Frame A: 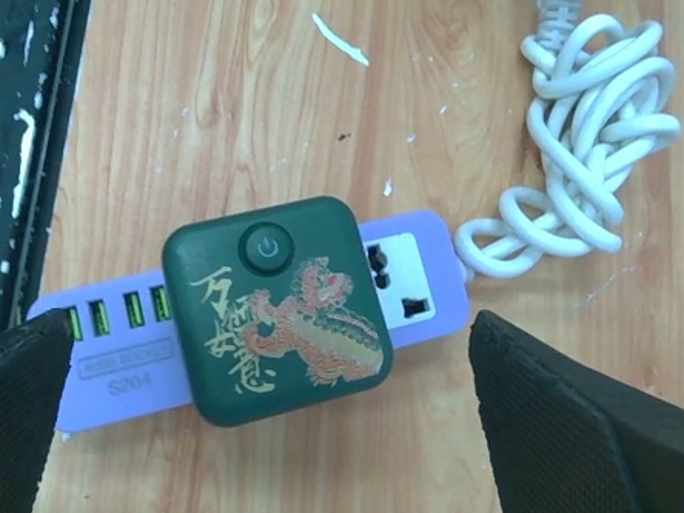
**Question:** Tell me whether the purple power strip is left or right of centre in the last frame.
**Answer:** left

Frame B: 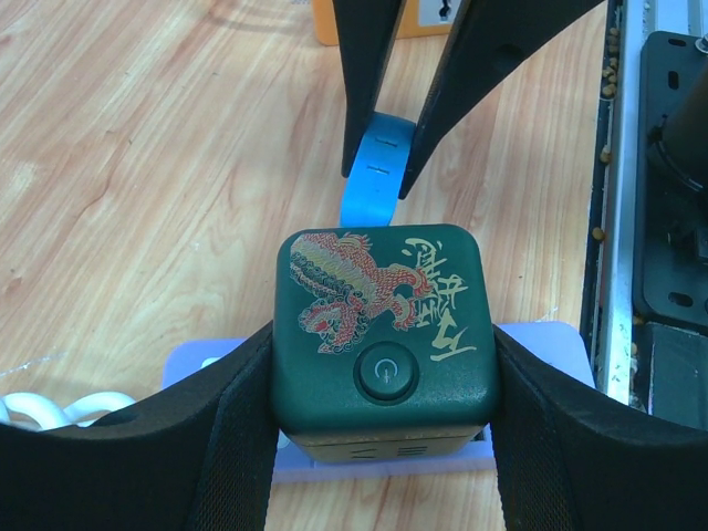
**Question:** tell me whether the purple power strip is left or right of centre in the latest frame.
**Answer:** right

